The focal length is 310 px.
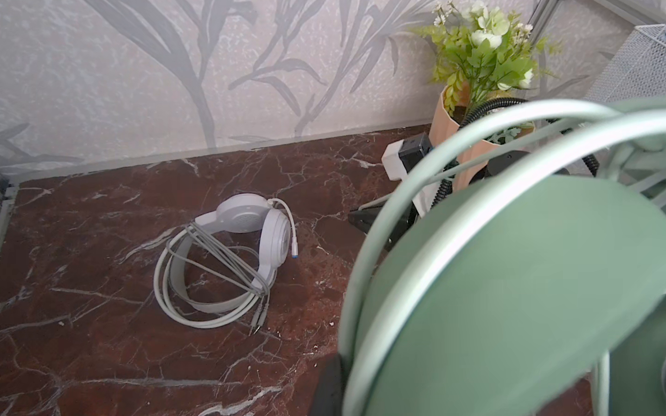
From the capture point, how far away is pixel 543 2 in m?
0.72

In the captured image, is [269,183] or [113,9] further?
[269,183]

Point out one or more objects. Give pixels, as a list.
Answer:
- headband (512, 308)

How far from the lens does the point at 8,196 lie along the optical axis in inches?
24.37

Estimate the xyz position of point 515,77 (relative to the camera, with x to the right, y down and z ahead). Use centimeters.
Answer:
(33.7, -22.4, 54.6)

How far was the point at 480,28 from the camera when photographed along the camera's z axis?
541 mm

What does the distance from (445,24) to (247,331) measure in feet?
2.06

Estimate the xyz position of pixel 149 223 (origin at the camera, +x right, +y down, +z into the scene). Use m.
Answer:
(-0.336, 0.026, 0.604)

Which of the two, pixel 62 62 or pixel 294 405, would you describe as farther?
pixel 62 62

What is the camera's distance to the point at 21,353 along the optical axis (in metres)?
0.47

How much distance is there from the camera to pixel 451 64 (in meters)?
0.61

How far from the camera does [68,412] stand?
17.19 inches

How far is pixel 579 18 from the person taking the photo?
0.66 m

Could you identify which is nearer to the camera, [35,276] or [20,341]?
[20,341]

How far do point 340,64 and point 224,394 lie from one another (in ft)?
2.04

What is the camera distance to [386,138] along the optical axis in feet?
2.67

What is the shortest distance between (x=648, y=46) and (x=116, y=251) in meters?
1.01

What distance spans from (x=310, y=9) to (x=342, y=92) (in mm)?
197
